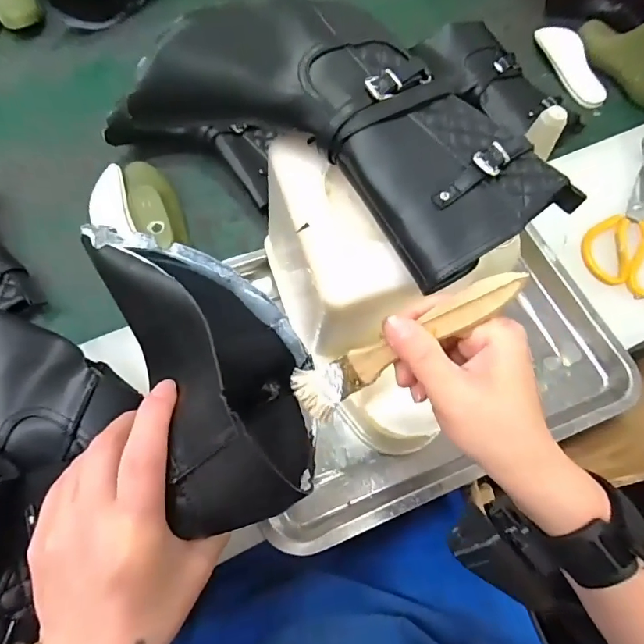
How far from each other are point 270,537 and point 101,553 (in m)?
0.200

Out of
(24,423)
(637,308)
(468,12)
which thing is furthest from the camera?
(468,12)

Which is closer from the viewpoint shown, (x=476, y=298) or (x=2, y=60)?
(x=476, y=298)

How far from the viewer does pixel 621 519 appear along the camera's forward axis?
231 millimetres

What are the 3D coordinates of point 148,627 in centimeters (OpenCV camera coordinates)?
(-7.9, 14.0, 20.7)

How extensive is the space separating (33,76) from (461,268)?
746 millimetres

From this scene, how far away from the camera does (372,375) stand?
0.264m

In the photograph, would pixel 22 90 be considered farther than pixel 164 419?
Yes

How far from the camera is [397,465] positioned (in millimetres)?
416

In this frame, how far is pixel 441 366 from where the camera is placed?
0.760 feet

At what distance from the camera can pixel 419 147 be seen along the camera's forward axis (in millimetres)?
304

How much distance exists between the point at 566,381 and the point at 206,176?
492 millimetres

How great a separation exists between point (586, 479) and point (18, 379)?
1.286 feet

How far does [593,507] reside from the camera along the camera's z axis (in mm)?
239

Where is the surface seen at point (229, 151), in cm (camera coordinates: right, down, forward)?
(-11.7, -21.6, 58.1)

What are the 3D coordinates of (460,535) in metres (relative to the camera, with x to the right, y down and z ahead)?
(0.082, 0.126, 0.272)

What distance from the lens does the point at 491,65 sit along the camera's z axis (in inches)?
25.98

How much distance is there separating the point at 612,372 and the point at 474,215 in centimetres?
28.4

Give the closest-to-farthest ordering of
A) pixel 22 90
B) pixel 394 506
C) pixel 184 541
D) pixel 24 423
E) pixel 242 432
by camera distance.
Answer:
pixel 242 432 < pixel 184 541 < pixel 24 423 < pixel 394 506 < pixel 22 90

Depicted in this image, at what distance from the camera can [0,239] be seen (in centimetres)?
56.2

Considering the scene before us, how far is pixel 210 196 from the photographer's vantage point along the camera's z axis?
595mm

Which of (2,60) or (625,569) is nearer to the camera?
(625,569)
